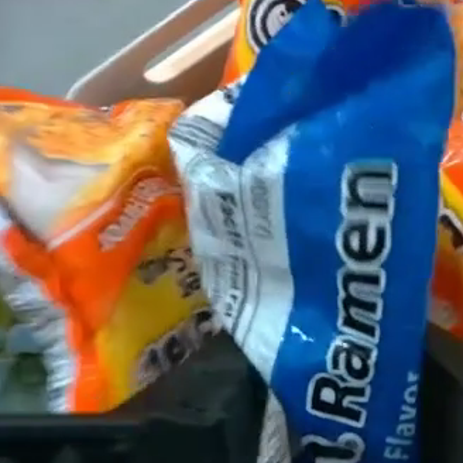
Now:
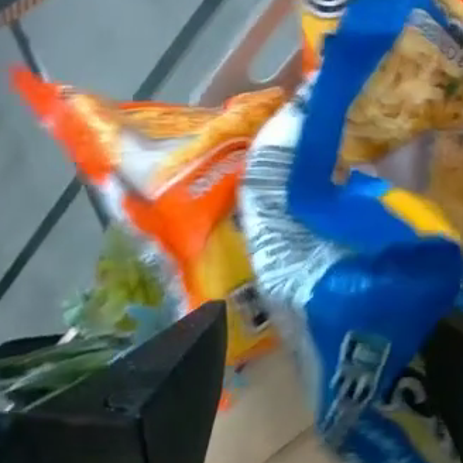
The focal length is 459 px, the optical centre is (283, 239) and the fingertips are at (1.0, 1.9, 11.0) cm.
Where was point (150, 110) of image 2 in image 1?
[33, 108]
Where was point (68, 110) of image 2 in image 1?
out of view
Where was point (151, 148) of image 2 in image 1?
[52, 178]
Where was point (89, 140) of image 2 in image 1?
out of view
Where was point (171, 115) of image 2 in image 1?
[60, 118]
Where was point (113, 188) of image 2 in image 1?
out of view
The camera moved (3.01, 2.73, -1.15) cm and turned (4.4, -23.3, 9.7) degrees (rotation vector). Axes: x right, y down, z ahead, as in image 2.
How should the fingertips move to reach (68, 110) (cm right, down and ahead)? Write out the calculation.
Match in image 1: out of view, so can't triangulate
Estimated depth ≈ 14.1 cm
Right of the camera = (x − centre x) × depth ÷ focal length = (68 − 283) × 14.1 ÷ 459 = -6.6 cm
Down from the camera = (y − centre y) × depth ÷ focal length = (110 − 239) × 14.1 ÷ 459 = -4.0 cm
Offset = (right, down, depth) − fingertips = (-6.6, -4.0, 14.1) − (1.0, 1.9, 11.0) = (-7.6, -5.9, 3.1) cm
Is that point where the fingertips would close? no
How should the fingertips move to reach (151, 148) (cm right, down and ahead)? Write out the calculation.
Match in image 1: (52, 178)
Lens distortion: small
With the camera's turn undone = (52, 178) rotated by (-4.4, 23.3, -9.7) degrees = (252, 239)
Shift in x = 252 − 151 = 101 px
Pixels from centre = 252 − 283 = -31 px
Depth = (focal length × move right − pixels from centre × move ahead) ÷ shift = (459 × 3.01 − (-31) × (-1.15)) ÷ 101 = (1381.59 − 35.65) ÷ 101 = 1345.94 ÷ 101 = 13.3 cm
Right of the camera = (x − centre x) × depth ÷ focal length = (151 − 283) × 13.3 ÷ 459 = -3.8 cm
Down from the camera = (y − centre y) × depth ÷ focal length = (148 − 239) × 13.3 ÷ 459 = -2.6 cm
Offset = (right, down, depth) − fingertips = (-3.8, -2.6, 13.3) − (1.0, 1.9, 11.0) = (-4.8, -4.5, 2.3) cm
Is that point where the fingertips would close? no
